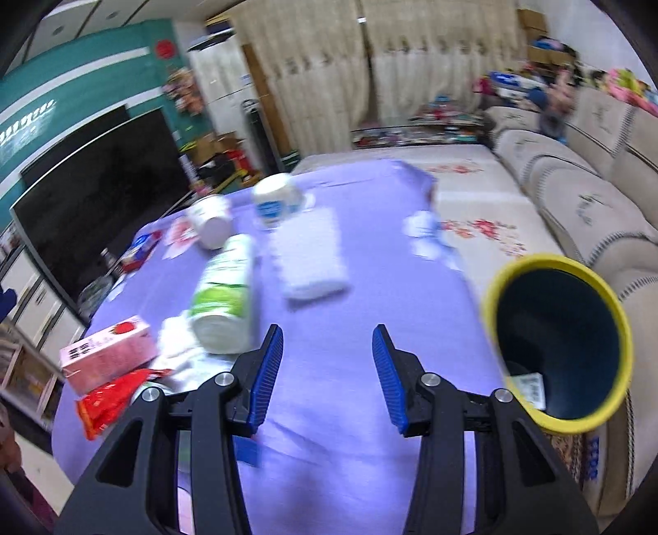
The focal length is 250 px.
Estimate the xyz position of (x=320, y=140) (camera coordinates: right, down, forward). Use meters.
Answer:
(-0.074, -1.418, 2.543)

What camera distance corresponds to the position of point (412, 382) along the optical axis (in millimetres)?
76

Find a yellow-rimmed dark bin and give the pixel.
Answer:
[559, 342]

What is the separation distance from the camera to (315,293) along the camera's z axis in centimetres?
23.8

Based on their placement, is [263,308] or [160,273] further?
[160,273]

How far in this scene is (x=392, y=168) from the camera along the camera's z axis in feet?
1.23

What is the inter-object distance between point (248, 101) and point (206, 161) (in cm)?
70.4

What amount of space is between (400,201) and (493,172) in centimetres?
156.4

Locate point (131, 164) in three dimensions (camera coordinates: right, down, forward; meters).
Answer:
(-1.405, -0.754, 1.302)

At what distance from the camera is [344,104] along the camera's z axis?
87.29 inches

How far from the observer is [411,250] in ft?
0.83

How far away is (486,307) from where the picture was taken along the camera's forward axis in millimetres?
225

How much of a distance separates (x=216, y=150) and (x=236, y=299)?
221.0 cm

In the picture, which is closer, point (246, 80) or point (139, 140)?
point (139, 140)

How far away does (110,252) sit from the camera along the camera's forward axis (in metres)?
1.22

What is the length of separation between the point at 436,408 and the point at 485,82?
2.63 meters

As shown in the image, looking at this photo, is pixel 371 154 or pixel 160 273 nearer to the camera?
pixel 160 273

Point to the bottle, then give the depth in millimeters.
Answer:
(224,292), 194 millimeters

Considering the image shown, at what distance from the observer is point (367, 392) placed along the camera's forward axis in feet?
0.53
